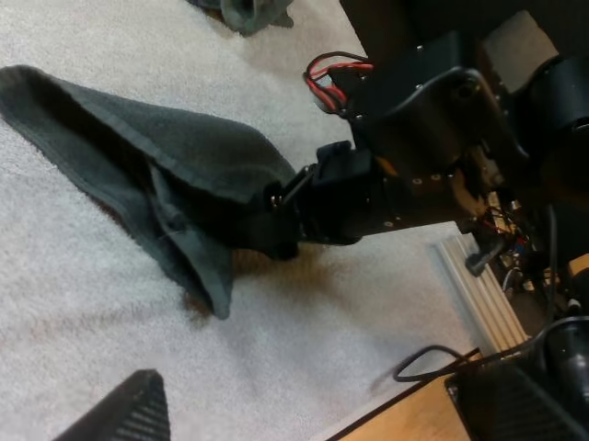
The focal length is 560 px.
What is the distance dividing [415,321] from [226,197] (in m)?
0.263

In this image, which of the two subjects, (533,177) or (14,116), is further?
(14,116)

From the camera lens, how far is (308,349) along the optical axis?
19.05 inches

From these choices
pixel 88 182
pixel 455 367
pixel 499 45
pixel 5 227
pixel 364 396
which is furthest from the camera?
pixel 499 45

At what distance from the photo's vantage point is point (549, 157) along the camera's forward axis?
0.976 ft

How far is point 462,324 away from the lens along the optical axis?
64.2 cm

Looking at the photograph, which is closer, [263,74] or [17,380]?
[17,380]

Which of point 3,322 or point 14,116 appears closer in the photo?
point 3,322

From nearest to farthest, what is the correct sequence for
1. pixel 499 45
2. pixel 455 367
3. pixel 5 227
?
pixel 5 227, pixel 455 367, pixel 499 45

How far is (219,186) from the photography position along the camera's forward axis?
1.494 feet

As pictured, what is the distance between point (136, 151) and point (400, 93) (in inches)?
9.01

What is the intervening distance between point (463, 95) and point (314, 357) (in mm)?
282

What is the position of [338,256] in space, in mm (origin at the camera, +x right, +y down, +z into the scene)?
(32, 27, 561)

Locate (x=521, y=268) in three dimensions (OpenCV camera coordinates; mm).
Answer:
(472, 85, 1236)

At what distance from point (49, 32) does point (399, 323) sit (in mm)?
418

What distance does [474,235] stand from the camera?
0.718 meters

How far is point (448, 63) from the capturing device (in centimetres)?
27.1

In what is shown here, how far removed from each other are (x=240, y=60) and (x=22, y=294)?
1.166 ft

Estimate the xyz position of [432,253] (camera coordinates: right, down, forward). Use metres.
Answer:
(0.150, 0.027, 0.666)

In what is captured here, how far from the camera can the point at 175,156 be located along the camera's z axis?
17.55 inches

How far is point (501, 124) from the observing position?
29.0 centimetres

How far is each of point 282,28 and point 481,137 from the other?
45.8 centimetres

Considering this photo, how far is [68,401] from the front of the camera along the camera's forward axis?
0.346 m
